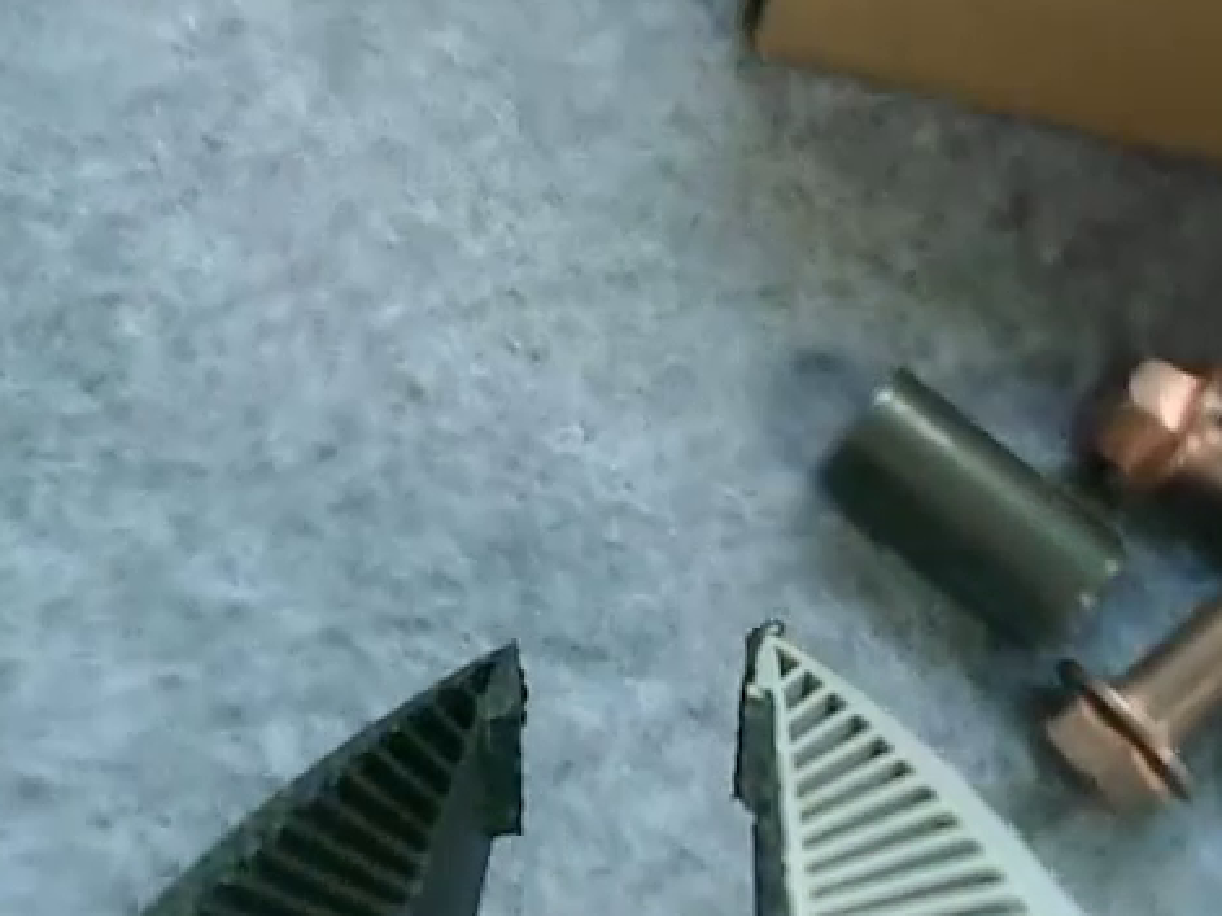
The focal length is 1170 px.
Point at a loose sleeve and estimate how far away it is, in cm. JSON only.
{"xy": [971, 504], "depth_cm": 13.6}
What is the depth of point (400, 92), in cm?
16.2
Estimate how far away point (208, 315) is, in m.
0.155
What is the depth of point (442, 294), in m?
0.156
